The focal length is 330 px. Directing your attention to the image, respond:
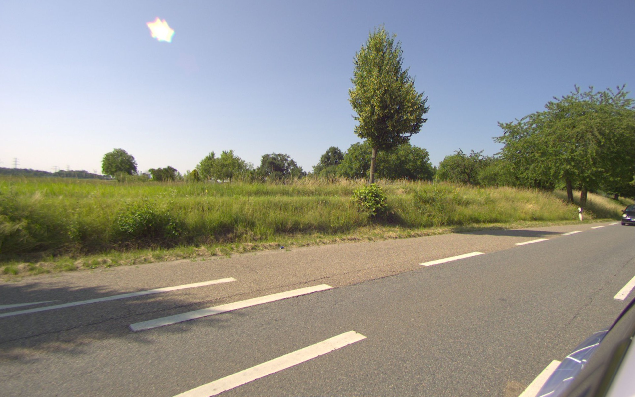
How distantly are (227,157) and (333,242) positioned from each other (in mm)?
40444

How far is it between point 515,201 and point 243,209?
22405mm

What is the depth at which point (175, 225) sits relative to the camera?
9.90 m

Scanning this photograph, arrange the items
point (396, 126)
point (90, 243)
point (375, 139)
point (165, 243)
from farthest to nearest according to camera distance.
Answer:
point (375, 139)
point (396, 126)
point (165, 243)
point (90, 243)

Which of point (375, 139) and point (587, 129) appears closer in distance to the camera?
point (375, 139)

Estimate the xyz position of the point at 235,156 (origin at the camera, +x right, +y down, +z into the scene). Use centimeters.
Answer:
(-1184, -556, 4981)

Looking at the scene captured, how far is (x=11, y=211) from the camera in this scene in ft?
25.7

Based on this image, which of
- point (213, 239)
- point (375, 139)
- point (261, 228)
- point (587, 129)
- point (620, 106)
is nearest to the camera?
point (213, 239)

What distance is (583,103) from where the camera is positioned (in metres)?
28.7

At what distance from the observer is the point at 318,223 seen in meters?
12.8

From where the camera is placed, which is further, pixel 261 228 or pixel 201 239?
pixel 261 228

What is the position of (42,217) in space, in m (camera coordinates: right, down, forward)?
(-6.87, 0.55, 8.34)

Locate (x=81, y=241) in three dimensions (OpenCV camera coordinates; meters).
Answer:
(-5.88, 1.14, 8.33)

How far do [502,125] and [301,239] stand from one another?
3176cm

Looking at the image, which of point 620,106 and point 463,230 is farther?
point 620,106

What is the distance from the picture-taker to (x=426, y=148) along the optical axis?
7770 cm

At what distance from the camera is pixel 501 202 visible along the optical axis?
23427mm

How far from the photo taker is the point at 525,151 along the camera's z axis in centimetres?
3157

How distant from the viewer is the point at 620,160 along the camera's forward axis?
28174 millimetres

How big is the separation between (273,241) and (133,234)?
3.91m

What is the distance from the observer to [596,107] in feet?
94.9

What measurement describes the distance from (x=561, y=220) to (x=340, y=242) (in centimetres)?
2078

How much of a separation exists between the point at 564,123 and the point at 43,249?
124 feet
